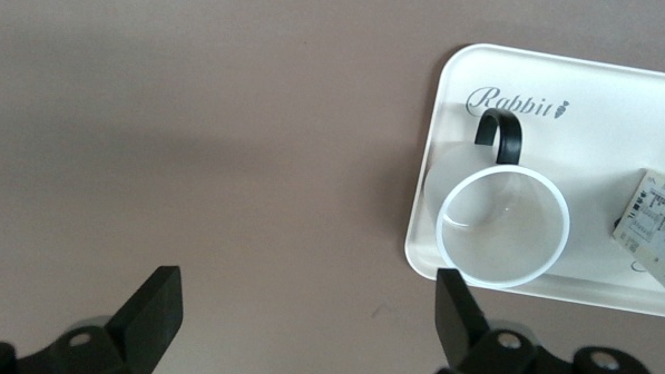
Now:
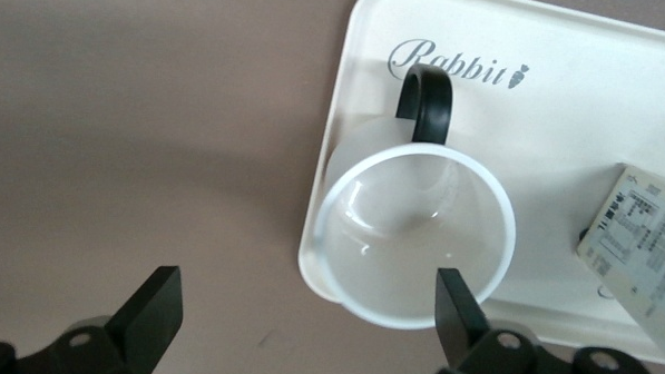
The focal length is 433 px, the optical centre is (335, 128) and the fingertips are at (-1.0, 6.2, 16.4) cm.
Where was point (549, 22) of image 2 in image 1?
[582, 71]
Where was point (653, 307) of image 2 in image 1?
out of view
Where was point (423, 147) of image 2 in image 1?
[504, 167]
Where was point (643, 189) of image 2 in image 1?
[659, 187]
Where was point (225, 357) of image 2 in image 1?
[346, 326]
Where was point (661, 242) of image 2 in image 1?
out of view
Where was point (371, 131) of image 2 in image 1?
[459, 155]
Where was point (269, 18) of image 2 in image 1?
[380, 78]
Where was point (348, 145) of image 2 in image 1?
[443, 166]
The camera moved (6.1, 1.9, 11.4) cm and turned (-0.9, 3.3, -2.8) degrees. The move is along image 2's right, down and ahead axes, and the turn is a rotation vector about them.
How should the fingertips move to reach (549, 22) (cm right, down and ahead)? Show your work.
In image 1: (582, 71)
Lens distortion: small
With the camera's turn undone = (582, 71) rotated by (0.9, -3.3, 2.8) degrees = (553, 77)
Shift in y = 77 − 22 = 55 px
Pixels from centre = 77 − 128 = -51 px
Depth = (focal length × move down − pixels from centre × move ahead) ÷ shift = (433 × 1.9 − (-51) × 11.4) ÷ 55 = (822.7 − (-581.4)) ÷ 55 = 1404.1 ÷ 55 = 25.5 cm
Right of the camera = (x − centre x) × depth ÷ focal length = (549 − 335) × 25.5 ÷ 433 = 12.6 cm
Down from the camera = (y − centre y) × depth ÷ focal length = (22 − 128) × 25.5 ÷ 433 = -6.2 cm
Offset = (right, down, depth) − fingertips = (12.6, -6.2, 25.5) − (-1.0, 6.2, 16.4) = (13.6, -12.4, 9.1) cm
Is that point where the fingertips would close? no
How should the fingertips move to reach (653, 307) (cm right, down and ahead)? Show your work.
In image 1: out of view, so can't triangulate
Depth ≈ 22.8 cm
Right of the camera ≈ 16.9 cm
Down from the camera ≈ 9.6 cm
Offset = (right, down, depth) − fingertips = (16.9, 9.6, 22.8) − (-1.0, 6.2, 16.4) = (17.9, 3.4, 6.4) cm
Is that point where the fingertips would close? no
